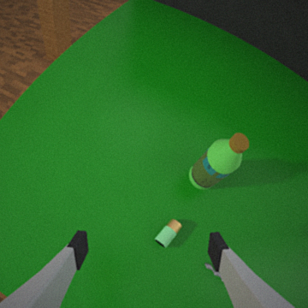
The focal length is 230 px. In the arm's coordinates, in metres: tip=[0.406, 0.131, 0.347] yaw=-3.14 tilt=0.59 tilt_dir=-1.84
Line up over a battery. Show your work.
Battery: pixel (168, 233)
Spot straight below the gripper: (124, 248)
Error right in the picture ≈ 0.076 m
Error up in the picture ≈ 0.029 m
Picture right, in the arm's axes = (cos(yaw), sin(yaw)) = (cos(-3.14), sin(-3.14)) = (-1.000, -0.002)
Picture up, in the arm's axes = (-sin(yaw), cos(yaw)) = (0.002, -1.000)
Move = error right × picture right + error up × picture up = 0.076 × (-1.000, -0.002) + 0.029 × (0.002, -1.000) = (-0.076, -0.029) m
New position = tip + move = (0.406, 0.131) + (-0.076, -0.029) = (0.330, 0.102) m
Length of the move = √((-0.076)² + (-0.029)²) = 0.081 m
Lined up to begin with (within 0.02 m)? 0.081 ≥ 0.02, so no
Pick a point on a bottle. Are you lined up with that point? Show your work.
Bottle: pixel (218, 161)
Spot straight below the gripper: (124, 248)
Error right in the picture ≈ 0.136 m
Error up in the picture ≈ 0.135 m
Picture right, in the arm's axes = (cos(yaw), sin(yaw)) = (cos(-3.14), sin(-3.14)) = (-1.000, -0.002)
Picture up, in the arm's axes = (-sin(yaw), cos(yaw)) = (0.002, -1.000)
Move = error right × picture right + error up × picture up = 0.136 × (-1.000, -0.002) + 0.135 × (0.002, -1.000) = (-0.136, -0.135) m
New position = tip + move = (0.406, 0.131) + (-0.136, -0.135) = (0.270, -0.004) m
Length of the move = √((-0.136)² + (-0.135)²) = 0.192 m
Lined up (within 0.02 m)? 0.192 ≥ 0.02, so no
